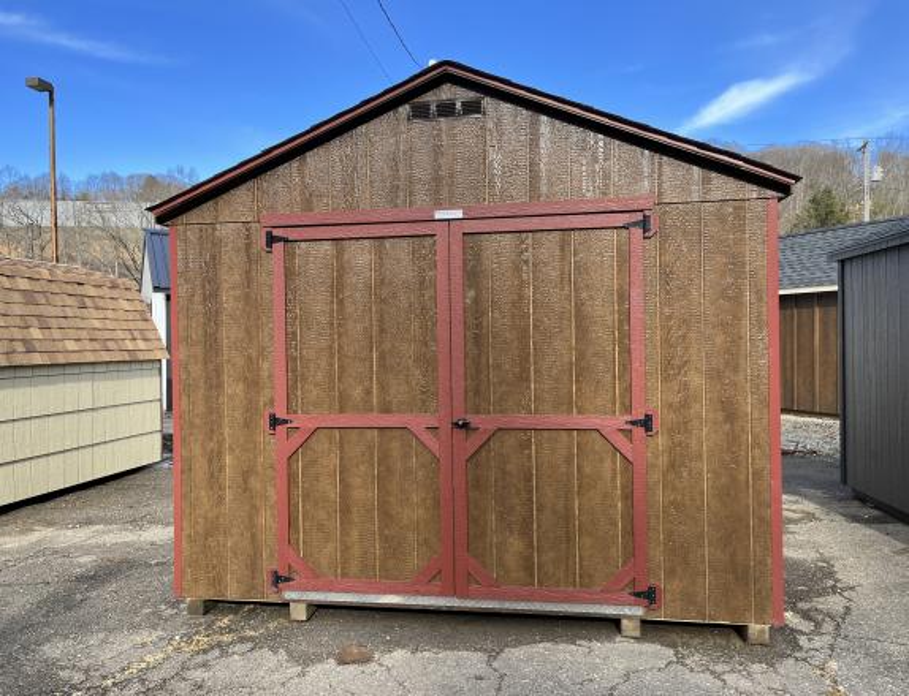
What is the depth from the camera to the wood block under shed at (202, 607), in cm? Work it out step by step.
Opposite edges: (185, 607), (212, 607)
Physical size parallel to the image plane ~ 16.9 cm
Size in pixels = 212 - 185 = 27 px
Focal length ~ 650 px
Depth = focal length * physical size / size in pixels = 650 * 16.9 / 27 = 406.9 cm
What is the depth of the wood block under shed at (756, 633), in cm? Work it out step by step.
Opposite edges: (742, 634), (770, 634)
Physical size parallel to the image plane ~ 15.5 cm
Size in pixels = 770 - 742 = 28 px
Depth = focal length * physical size / size in pixels = 650 * 15.5 / 28 = 359.8 cm
